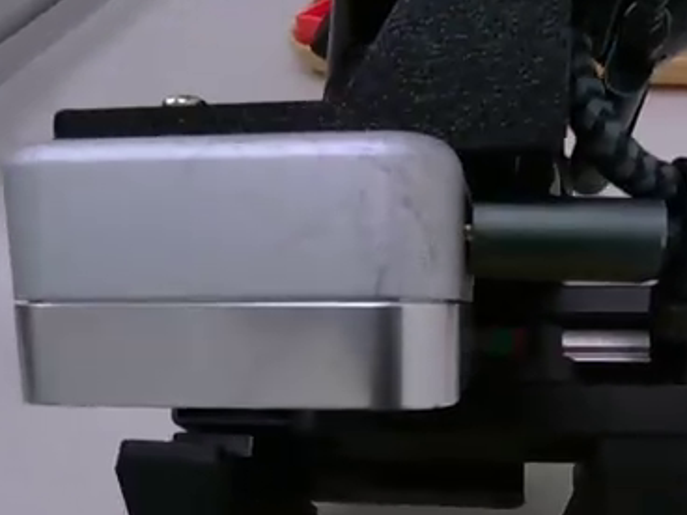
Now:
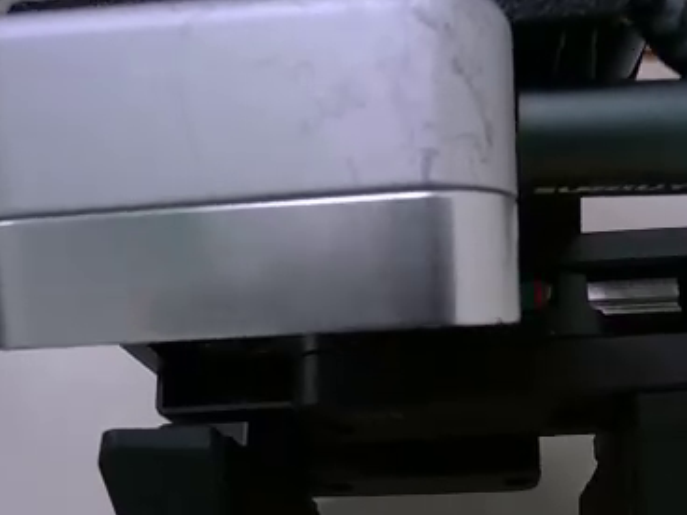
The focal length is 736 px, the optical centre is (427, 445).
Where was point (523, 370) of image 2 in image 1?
moved
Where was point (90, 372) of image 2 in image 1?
hidden
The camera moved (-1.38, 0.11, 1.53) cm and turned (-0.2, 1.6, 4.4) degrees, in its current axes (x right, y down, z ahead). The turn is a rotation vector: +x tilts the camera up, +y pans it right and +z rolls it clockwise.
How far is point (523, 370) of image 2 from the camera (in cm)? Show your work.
In image 1: it moved, so can't triangulate
Estimated depth ≈ 10.4 cm
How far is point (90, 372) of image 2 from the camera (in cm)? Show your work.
In image 1: hidden, so can't triangulate
Estimated depth ≈ 22.1 cm
